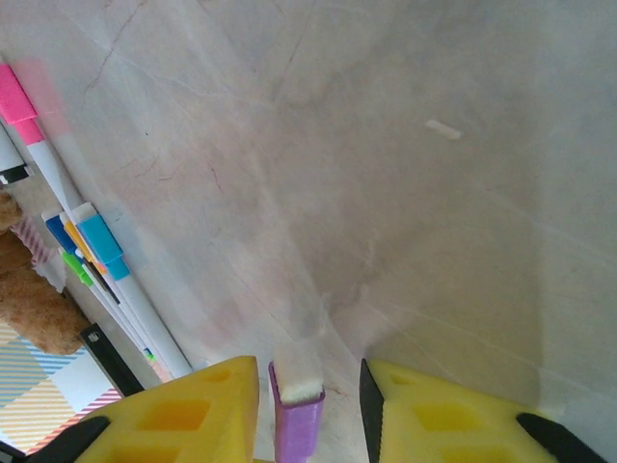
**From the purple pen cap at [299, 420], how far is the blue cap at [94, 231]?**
The blue cap at [94, 231] lies at a distance from the purple pen cap at [299, 420] of about 155 millimeters.

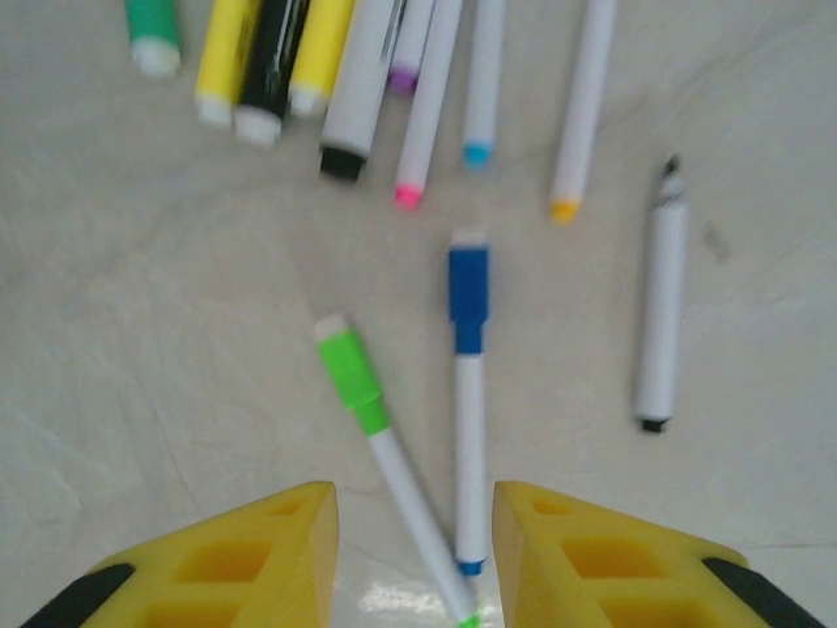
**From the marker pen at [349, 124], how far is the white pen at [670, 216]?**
The white pen at [670, 216] lies at a distance from the marker pen at [349, 124] of about 108 millimeters.

